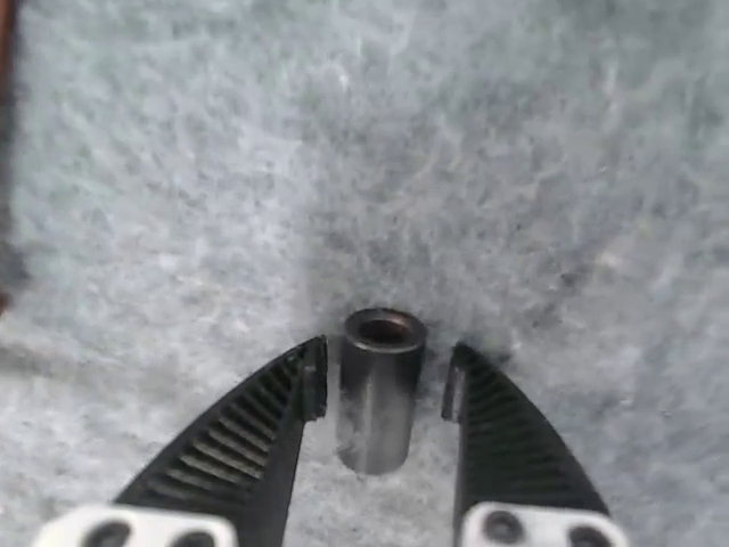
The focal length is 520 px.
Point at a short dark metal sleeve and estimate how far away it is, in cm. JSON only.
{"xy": [383, 344], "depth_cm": 10.7}
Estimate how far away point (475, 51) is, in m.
0.096
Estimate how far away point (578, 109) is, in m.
0.100
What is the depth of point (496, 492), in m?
0.083
